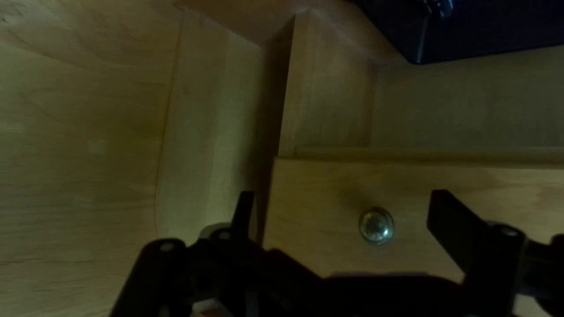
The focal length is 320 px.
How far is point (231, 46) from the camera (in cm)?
35.5
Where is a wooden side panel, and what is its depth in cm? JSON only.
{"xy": [88, 176], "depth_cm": 26.6}
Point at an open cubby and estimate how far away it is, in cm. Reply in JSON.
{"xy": [462, 105], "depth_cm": 32.0}
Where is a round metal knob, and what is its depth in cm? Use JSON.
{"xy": [376, 225], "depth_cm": 18.2}
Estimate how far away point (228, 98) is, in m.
0.356
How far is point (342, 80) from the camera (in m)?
0.329
